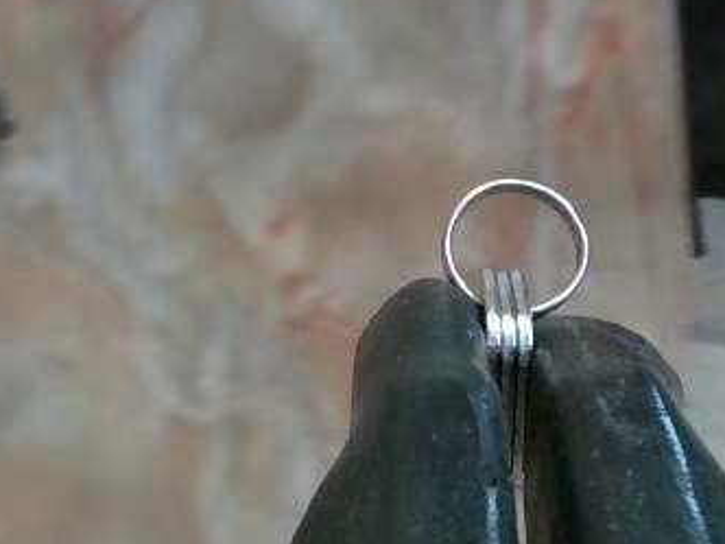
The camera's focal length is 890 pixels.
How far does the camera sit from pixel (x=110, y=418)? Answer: Approx. 27.7 cm
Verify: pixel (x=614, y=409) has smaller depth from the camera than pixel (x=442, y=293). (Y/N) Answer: Y
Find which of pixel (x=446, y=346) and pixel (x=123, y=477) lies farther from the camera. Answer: Pixel (x=123, y=477)
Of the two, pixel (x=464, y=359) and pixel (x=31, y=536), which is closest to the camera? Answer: Pixel (x=464, y=359)
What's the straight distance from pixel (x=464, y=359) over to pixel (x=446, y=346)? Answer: Approx. 0.3 cm
